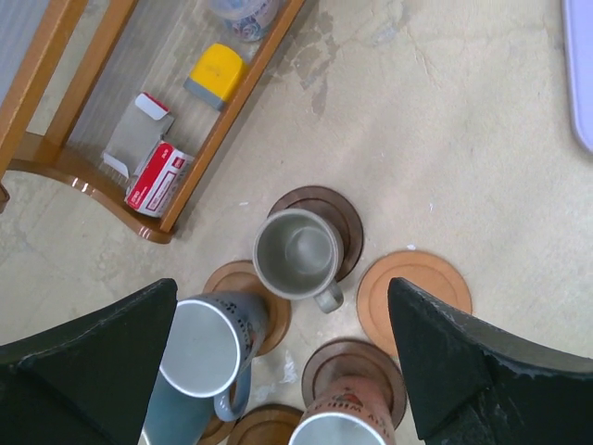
### Which is farther from the fingertips of the gripper in this image, the blue-grey cup at x=219, y=328 or the dark coaster at x=338, y=359?
The dark coaster.

### Is the grey cup at x=299, y=247 farther from the gripper's fingertips than 0.1 meters, taking the shortest straight path? Write 1 for yes and 0 for no.
1

